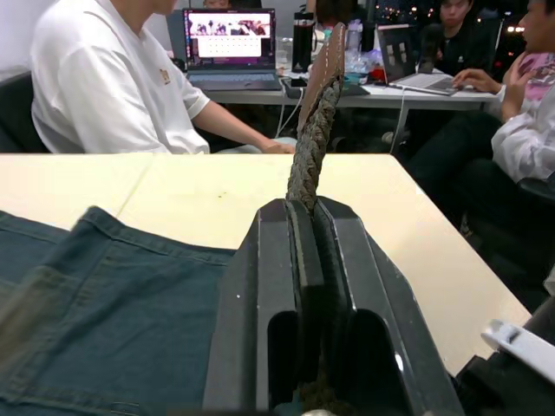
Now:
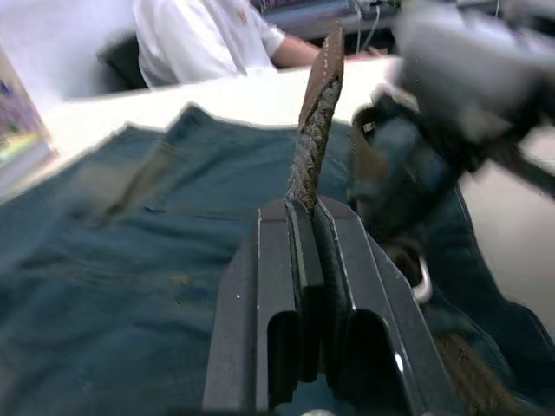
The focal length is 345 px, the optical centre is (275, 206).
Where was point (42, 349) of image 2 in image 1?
out of view
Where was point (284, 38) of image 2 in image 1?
[208, 102]
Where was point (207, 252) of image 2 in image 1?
out of view
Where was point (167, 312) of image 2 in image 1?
out of view
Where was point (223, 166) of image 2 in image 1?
[135, 312]
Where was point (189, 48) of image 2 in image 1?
[100, 110]
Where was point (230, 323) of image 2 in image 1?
on the gripper
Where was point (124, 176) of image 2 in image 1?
out of view
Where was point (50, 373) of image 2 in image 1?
out of view
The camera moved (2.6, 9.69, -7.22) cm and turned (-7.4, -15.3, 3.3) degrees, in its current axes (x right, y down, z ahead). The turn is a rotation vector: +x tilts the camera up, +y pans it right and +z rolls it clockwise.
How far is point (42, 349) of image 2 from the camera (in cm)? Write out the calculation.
Match in image 1: out of view, so can't triangulate
Depth by eye ≈ 21.6 cm
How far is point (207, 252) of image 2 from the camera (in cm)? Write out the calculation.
Match in image 1: out of view, so can't triangulate
Depth by eye ≈ 26.8 cm
